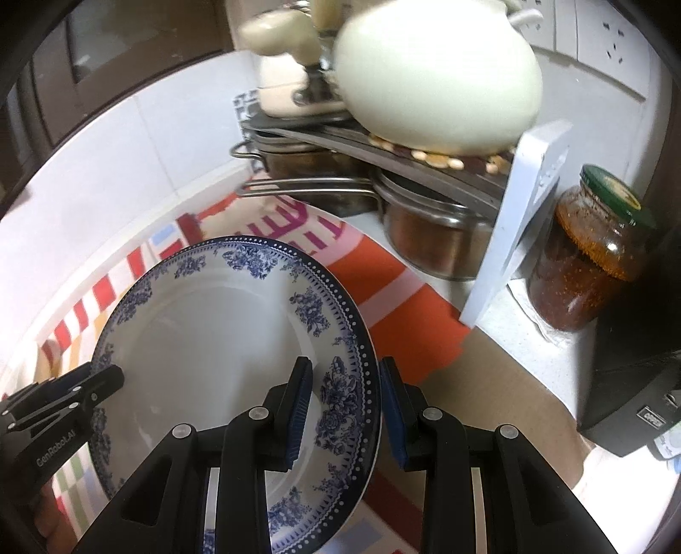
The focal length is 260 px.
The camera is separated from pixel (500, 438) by 2.4 inches.
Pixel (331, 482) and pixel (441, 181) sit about 6.4 inches from each other.
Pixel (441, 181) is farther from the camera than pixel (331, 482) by 2.0 inches.
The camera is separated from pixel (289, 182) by 10.5 inches.
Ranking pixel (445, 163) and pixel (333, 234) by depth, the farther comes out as pixel (333, 234).
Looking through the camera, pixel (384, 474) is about 5.9 inches away.
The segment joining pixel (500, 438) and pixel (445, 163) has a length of 5.9 inches.
